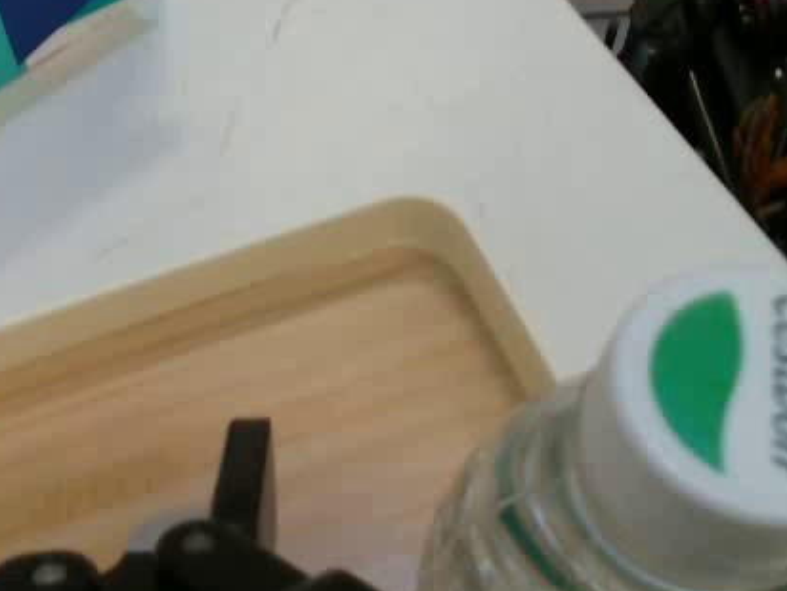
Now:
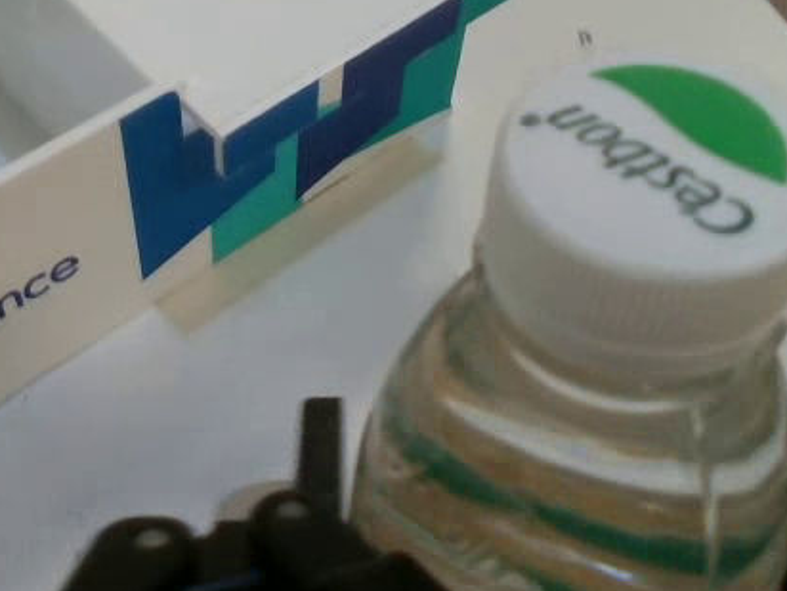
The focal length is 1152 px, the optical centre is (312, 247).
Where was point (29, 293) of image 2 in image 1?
out of view
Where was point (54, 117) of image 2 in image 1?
out of view
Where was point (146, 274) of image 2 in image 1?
out of view
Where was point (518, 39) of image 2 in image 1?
out of view
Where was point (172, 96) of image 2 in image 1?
out of view
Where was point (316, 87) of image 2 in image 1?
out of view
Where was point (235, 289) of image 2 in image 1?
out of view
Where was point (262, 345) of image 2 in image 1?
out of view
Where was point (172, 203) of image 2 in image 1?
out of view
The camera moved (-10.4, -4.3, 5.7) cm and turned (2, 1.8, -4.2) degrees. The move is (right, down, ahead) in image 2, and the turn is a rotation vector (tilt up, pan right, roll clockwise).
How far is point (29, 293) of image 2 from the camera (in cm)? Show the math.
Same point in image 1: out of view, so can't triangulate
Depth by eye ≈ 28.1 cm
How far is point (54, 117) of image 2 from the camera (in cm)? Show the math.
Same point in image 1: out of view, so can't triangulate
Depth by eye ≈ 34.3 cm
